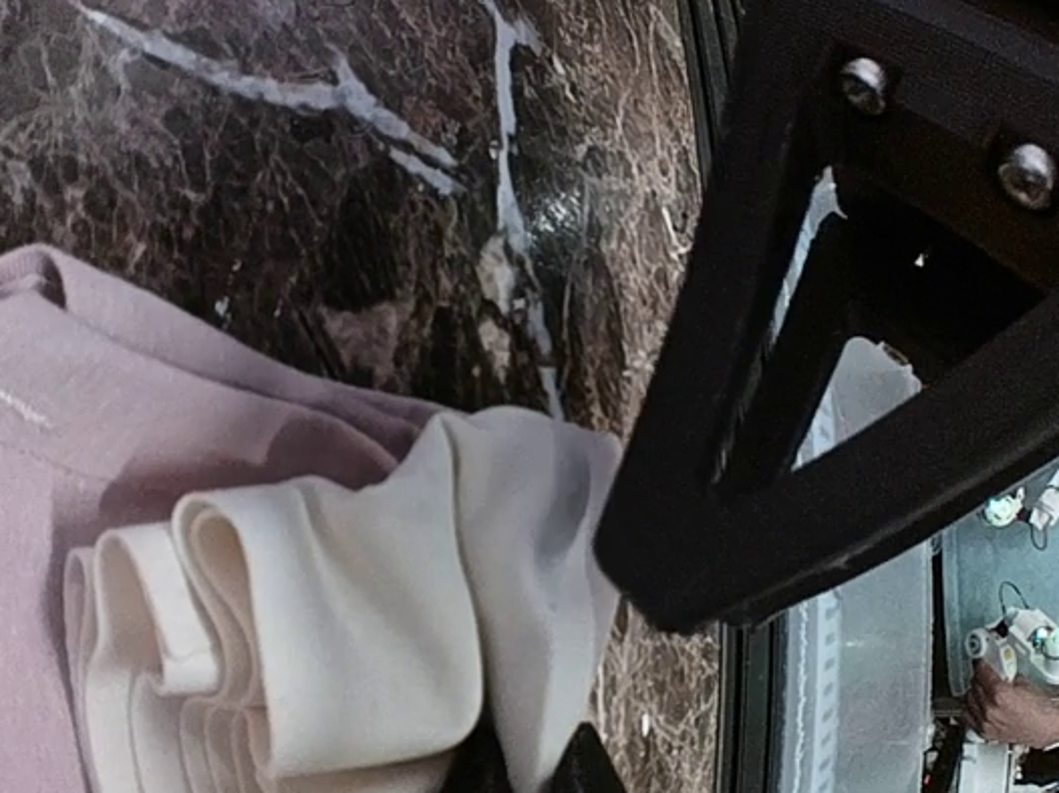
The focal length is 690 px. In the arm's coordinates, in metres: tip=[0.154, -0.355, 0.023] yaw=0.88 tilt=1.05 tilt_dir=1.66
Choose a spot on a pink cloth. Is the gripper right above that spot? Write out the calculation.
Pink cloth: pixel (61, 403)
Where the gripper would land: (467, 738)
Offset right in the picture: about -0.065 m
Offset up in the picture: about 0.044 m
Picture right, in the arm's axes = (cos(yaw), sin(yaw)) = (cos(0.88), sin(0.88)) = (0.637, 0.771)
Picture up, in the arm's axes = (-sin(yaw), cos(yaw)) = (-0.771, 0.637)
Move = offset right * picture right + offset up * picture up = -0.065 * (0.637, 0.771) + 0.044 * (-0.771, 0.637) = (-0.075, -0.022) m
Goal = tip + move = (0.154, -0.355) + (-0.075, -0.022) = (0.079, -0.377) m
Distance to move = sqrt((-0.075)^2 + (-0.022)^2) = 0.078 m
Lined up (within 0.02 m)? 0.078 >= 0.02, so no
